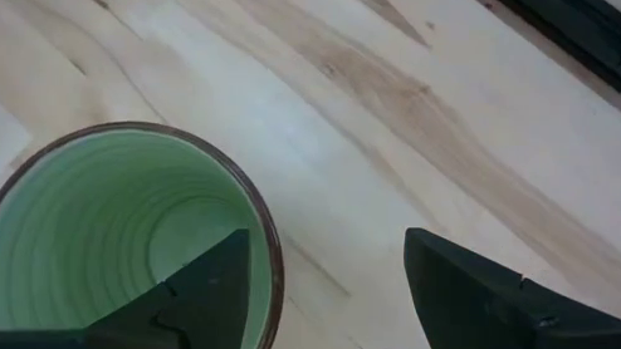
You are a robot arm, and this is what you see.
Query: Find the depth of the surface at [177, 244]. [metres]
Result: 0.207 m.
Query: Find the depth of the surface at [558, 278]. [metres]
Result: 0.214 m.
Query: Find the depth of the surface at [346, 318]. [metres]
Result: 0.207 m.
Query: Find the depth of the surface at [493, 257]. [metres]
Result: 0.215 m.
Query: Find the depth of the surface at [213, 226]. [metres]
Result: 0.207 m.
